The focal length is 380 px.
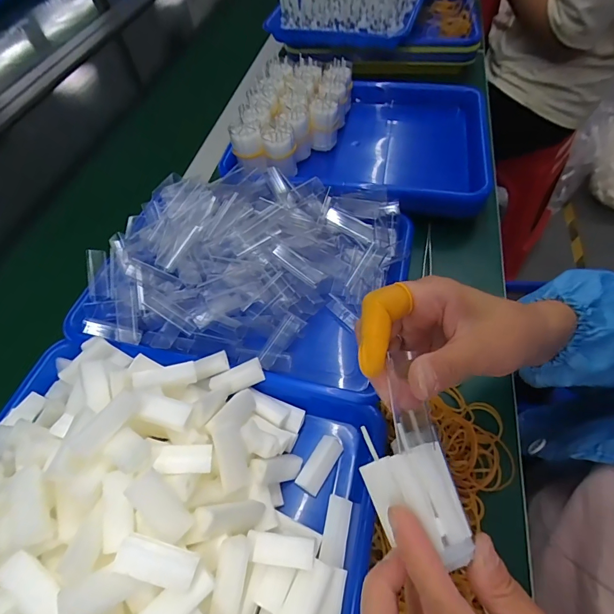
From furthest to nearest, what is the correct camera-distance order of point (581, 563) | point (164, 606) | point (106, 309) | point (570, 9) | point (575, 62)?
1. point (575, 62)
2. point (570, 9)
3. point (106, 309)
4. point (581, 563)
5. point (164, 606)

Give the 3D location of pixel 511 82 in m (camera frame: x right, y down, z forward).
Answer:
(0.511, -0.561, 0.947)

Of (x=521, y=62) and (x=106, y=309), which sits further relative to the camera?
(x=521, y=62)

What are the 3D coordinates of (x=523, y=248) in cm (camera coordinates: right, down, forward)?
(78.4, -21.0, 136.8)

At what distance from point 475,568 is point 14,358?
6.391 feet

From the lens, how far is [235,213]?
1.355ft

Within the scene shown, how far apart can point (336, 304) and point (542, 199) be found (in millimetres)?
1087

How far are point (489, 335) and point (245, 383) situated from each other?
200mm

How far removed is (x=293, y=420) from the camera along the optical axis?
0.327 m

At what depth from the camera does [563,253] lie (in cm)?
141.2

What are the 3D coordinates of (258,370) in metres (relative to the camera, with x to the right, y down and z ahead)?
(-0.043, 0.056, 0.330)

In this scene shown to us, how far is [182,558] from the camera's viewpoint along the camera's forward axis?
21.9 centimetres

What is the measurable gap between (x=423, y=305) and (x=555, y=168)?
1.119 meters

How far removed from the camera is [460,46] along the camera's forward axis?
25.33 inches

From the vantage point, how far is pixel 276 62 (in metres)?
0.561

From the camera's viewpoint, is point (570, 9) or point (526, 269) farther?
point (526, 269)

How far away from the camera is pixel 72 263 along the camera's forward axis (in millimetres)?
1872

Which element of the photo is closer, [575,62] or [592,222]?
[575,62]

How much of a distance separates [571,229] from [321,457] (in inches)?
60.33

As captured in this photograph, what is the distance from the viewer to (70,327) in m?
0.379

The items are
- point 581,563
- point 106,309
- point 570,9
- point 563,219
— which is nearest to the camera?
point 581,563

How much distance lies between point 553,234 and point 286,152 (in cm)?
133.0

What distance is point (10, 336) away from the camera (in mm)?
1619
